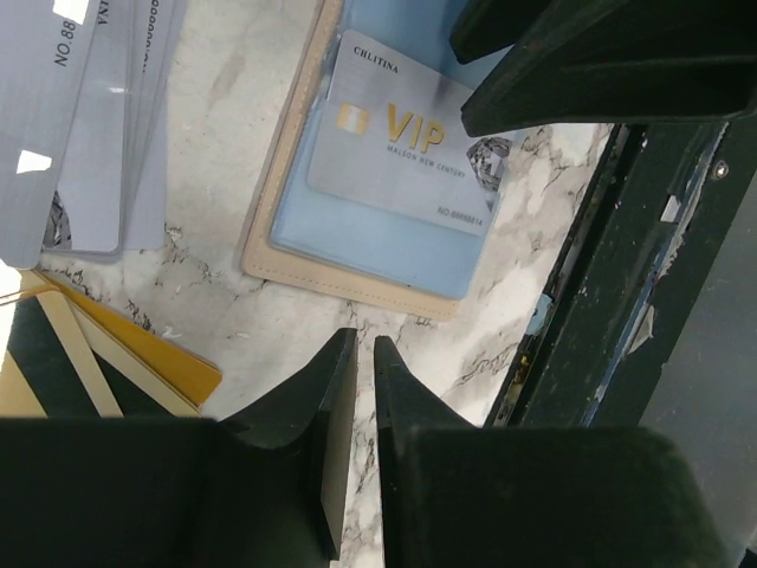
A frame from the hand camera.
Question: Is the thin card near <395, 150> narrow enough to fit in a gripper that opens to 10 cm? (Y/N)
Answer: Y

Question: Is the thin card near <395, 150> on the right-hand or left-hand side of the grey card near <85, 215> in this picture?
Answer: right

